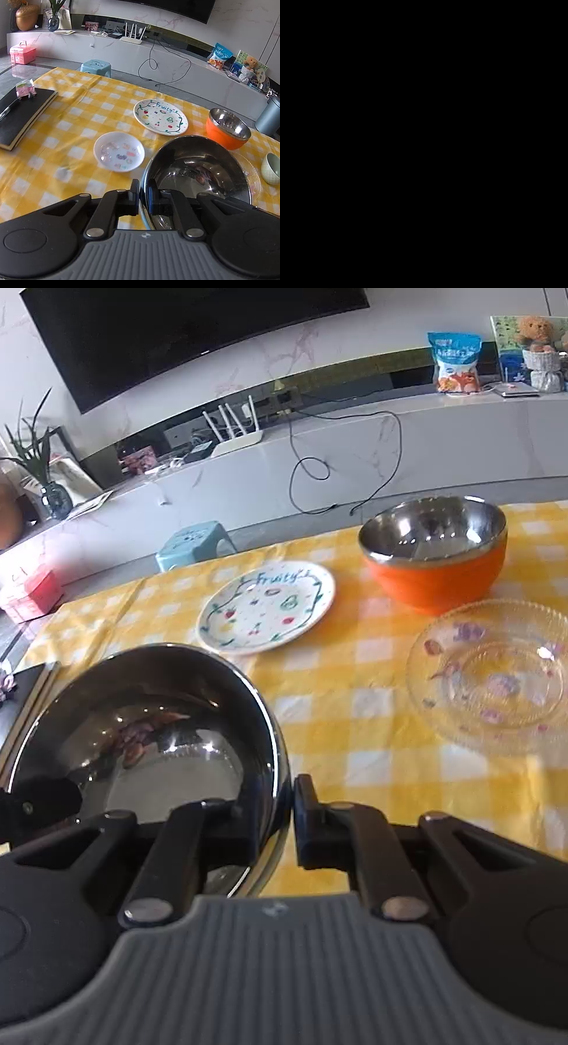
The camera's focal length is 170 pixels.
[INFO] distance camera to the grey bin at column 272, row 114: 124.8 centimeters.
[INFO] the blue stool at column 96, row 67 z-depth: 117.9 centimeters.
[INFO] the black book at column 14, row 116 observed depth: 30.1 centimeters.
[INFO] nearer item, the surface at column 72, row 44 vs the surface at column 193, row 242: The surface at column 193, row 242.
[INFO] the surface at column 120, row 146 z distance from camera: 34.3 centimeters.
[INFO] the surface at column 99, row 92 distance to camera: 47.3 centimeters.
